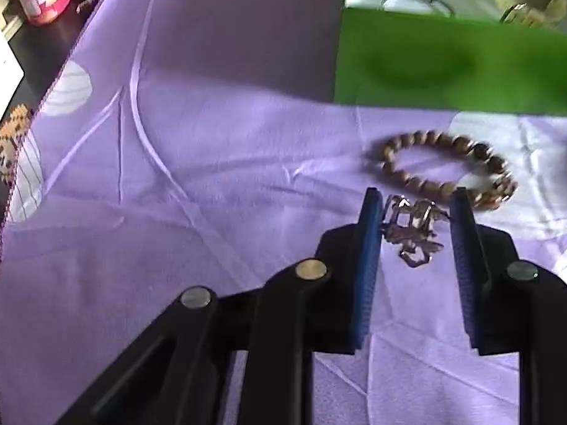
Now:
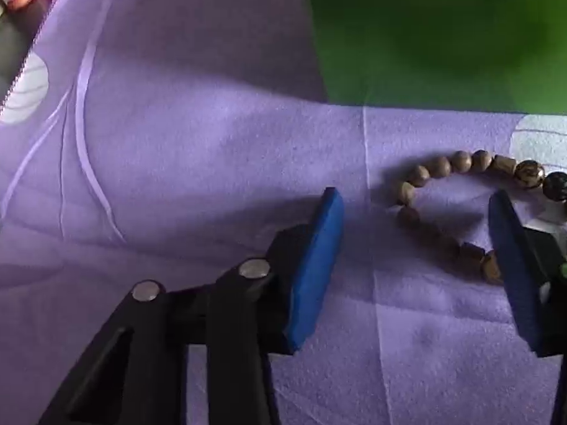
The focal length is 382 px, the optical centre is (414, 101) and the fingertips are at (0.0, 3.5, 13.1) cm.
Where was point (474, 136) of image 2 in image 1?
[426, 124]
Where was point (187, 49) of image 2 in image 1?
[226, 67]
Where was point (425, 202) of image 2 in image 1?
[399, 160]
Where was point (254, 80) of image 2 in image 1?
[280, 89]
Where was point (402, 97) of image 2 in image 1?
[380, 100]
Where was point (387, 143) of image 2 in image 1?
[373, 127]
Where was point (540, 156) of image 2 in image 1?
[469, 135]
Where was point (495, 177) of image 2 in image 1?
[441, 147]
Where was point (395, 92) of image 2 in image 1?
[376, 97]
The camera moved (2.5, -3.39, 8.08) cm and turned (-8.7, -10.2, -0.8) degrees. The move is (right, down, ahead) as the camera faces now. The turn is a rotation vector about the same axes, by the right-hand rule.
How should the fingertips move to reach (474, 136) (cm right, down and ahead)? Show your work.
Match in image 1: (426, 124)
Lens distortion: small
With the camera's turn undone = (426, 124) rotated by (8.7, 10.2, 0.8) degrees = (496, 66)
Shift in y = 66 − 136 = -70 px
Pixels from centre = 66 − 101 = -35 px
Depth = (focal length × move down − pixels from centre × move ahead) ÷ shift = (382 × (-3.39) − (-35) × 8.08) ÷ (-70) = (-1294.98 − (-282.8)) ÷ (-70) = -1012.18 ÷ (-70) = 14.5 cm
Right of the camera = (x − centre x) × depth ÷ focal length = (474 − 414) × 14.5 ÷ 382 = 2.3 cm
Down from the camera = (y − centre y) × depth ÷ focal length = (136 − 101) × 14.5 ÷ 382 = 1.3 cm
From the fingertips = (right, down, depth) − fingertips = (2.3, 1.3, 14.5) − (0.0, 3.5, 13.1) = (2.3, -2.2, 1.4) cm
Between the fingers? no
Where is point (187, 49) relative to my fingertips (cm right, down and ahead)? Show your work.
Match in image 1: (226, 67)
Lens distortion: too large to triangulate
Estimated depth ≈ 15.1 cm
Right of the camera ≈ -10.4 cm
Down from the camera ≈ -2.3 cm
From the fingertips = (right, down, depth) − fingertips = (-10.4, -2.3, 15.1) − (0.0, 3.5, 13.1) = (-10.4, -5.8, 2.0) cm
Between the fingers? no
